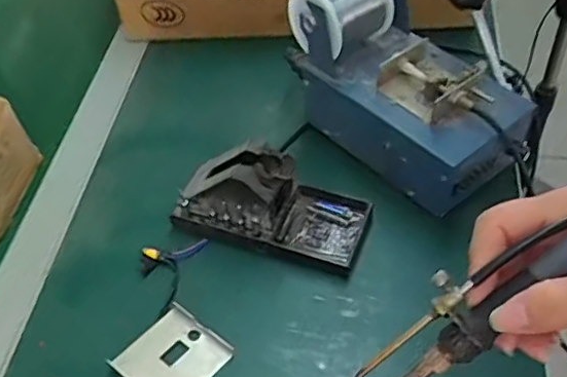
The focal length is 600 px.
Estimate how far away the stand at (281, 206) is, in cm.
50.1
